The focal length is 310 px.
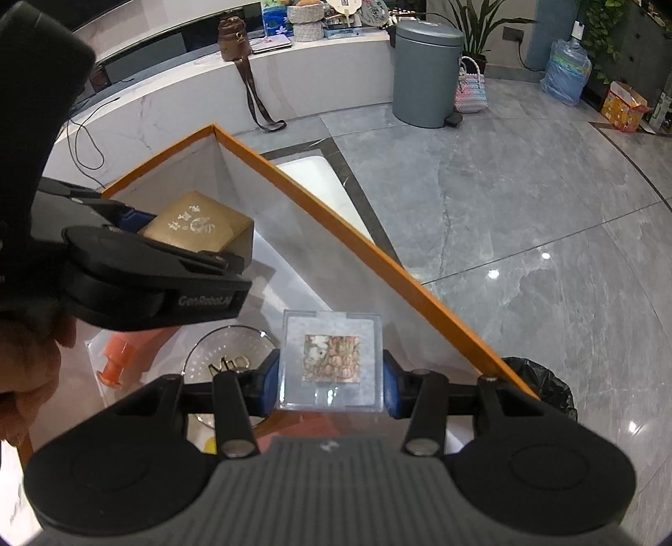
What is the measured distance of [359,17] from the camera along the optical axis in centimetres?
90.8

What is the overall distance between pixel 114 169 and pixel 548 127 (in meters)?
1.941

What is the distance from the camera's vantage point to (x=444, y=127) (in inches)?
41.66

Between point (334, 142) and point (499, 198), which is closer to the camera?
point (499, 198)

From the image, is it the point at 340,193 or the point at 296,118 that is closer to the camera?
the point at 340,193

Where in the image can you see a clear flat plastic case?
[332, 361]

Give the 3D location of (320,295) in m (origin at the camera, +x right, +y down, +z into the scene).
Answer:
(-0.010, 0.011, 0.243)

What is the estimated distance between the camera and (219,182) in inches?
9.01

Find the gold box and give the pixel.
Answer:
(202, 227)

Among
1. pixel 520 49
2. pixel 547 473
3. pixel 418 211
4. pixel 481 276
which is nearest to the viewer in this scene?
pixel 547 473

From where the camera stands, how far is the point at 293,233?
21.0cm

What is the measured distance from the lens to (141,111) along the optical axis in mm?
850

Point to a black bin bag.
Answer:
[542,387]

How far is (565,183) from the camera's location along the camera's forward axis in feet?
2.974

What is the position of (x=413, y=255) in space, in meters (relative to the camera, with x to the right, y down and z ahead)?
(0.200, -0.066, 0.768)

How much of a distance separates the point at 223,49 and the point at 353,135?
579 millimetres

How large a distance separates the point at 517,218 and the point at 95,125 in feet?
4.866

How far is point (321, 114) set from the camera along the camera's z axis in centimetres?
112.5

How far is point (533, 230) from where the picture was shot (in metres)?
0.793

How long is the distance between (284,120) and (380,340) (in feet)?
3.923
